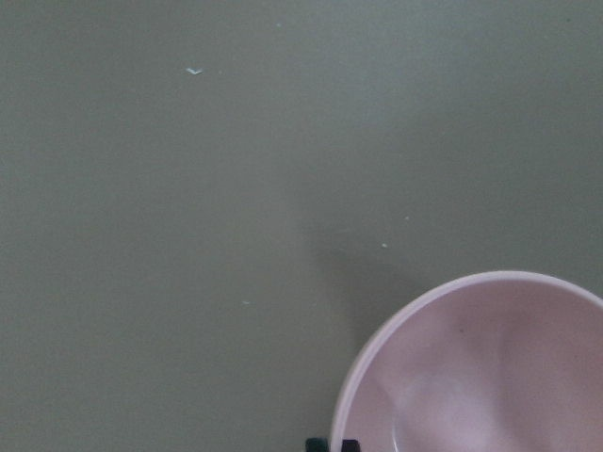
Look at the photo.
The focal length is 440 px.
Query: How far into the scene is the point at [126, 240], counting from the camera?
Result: 7.9 in.
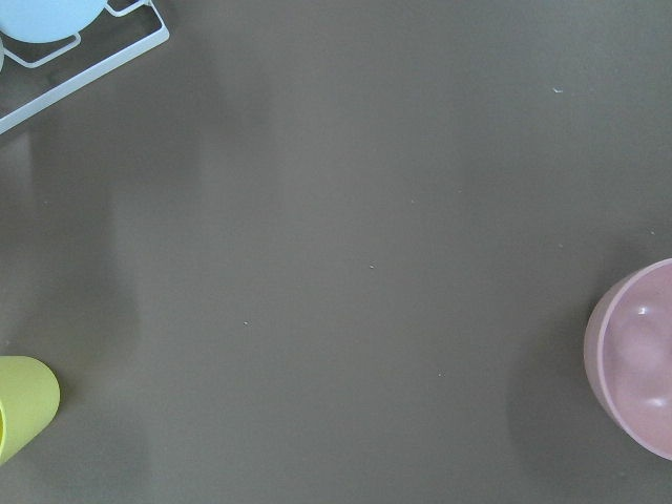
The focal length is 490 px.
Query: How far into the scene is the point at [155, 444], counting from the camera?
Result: 13.7 in.
